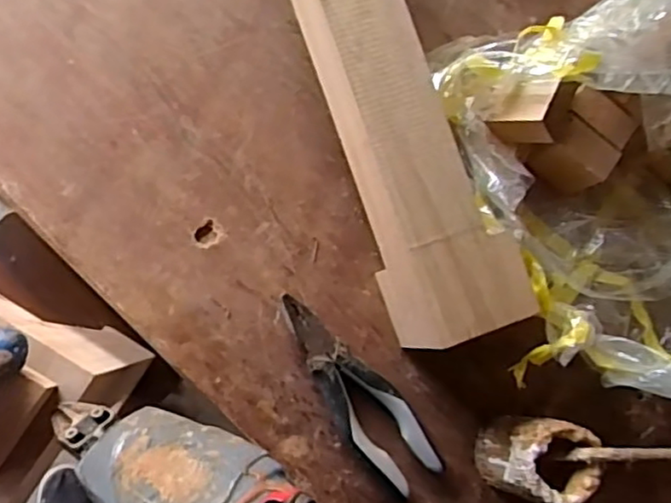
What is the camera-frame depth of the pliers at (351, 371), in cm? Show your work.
Edges: (284, 294), (430, 471)
Physical size across the view ≈ 19.4 cm
Apparent size = sqrt((430 - 284)^2 + (471 - 294)^2) = 229 px
Focal length ≈ 650 px
Distance from the camera = focal length * physical size / apparent size = 650 * 19.4 / 229 = 55.1 cm
